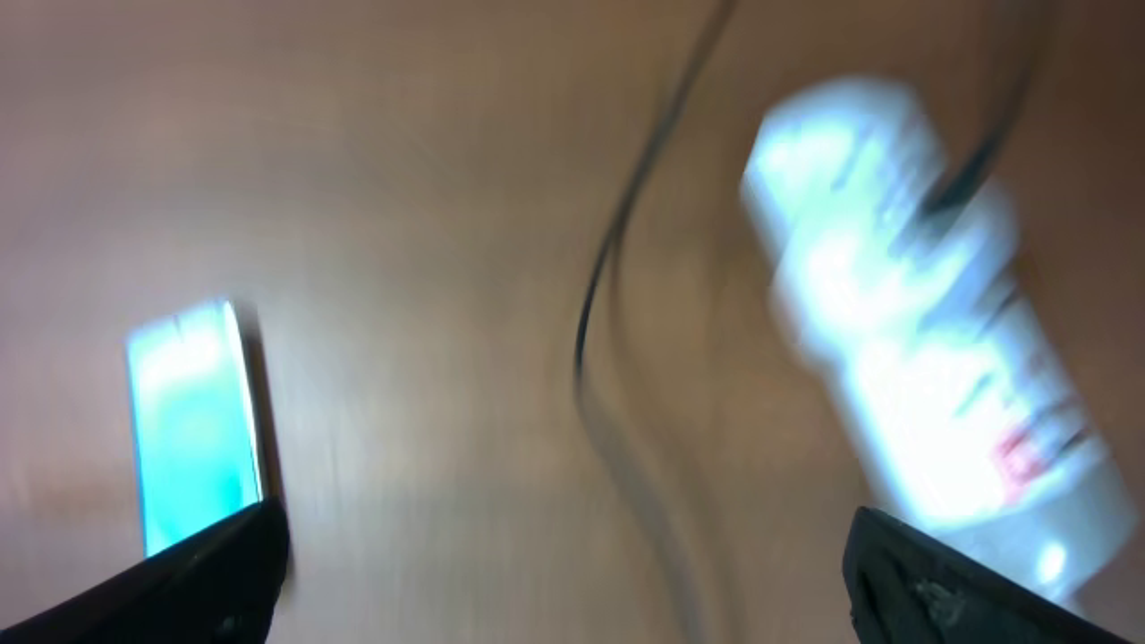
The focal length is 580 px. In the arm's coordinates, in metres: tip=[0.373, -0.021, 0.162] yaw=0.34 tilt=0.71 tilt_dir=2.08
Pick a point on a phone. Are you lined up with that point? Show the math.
Phone: at (197, 432)
Going straight down, the gripper lands at: (625, 500)
Gap right in the image ≈ -0.220 m
Gap up in the image ≈ 0.031 m
Image right, in the arm's axes = (cos(yaw), sin(yaw)) = (cos(0.34), sin(0.34)) = (0.943, 0.333)
Image up, in the arm's axes = (-sin(yaw), cos(yaw)) = (-0.333, 0.943)
Move = gap right * image right + gap up * image up = -0.220 * (0.943, 0.333) + 0.031 * (-0.333, 0.943) = (-0.218, -0.044) m
Target = tip + move = (0.373, -0.021) + (-0.218, -0.044) = (0.155, -0.065) m
Length of the move = sqrt((-0.218)^2 + (-0.044)^2) = 0.222 m
Lined up (within 0.02 m)? 0.222 >= 0.02, so no
